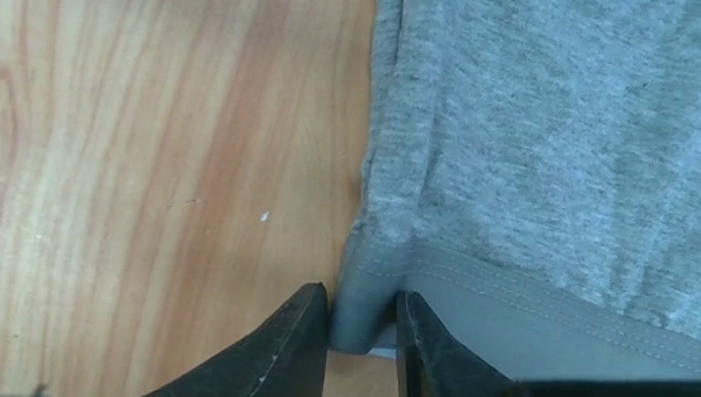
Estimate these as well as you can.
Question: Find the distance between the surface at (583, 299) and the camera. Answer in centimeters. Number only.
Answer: 16.2

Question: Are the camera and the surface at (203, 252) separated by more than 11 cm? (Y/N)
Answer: Y

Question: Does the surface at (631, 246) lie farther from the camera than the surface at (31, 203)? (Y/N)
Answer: Y

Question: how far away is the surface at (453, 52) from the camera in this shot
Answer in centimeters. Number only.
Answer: 15.1

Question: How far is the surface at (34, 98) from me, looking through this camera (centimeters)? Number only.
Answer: 13.4

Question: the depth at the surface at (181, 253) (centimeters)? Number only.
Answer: 14.3

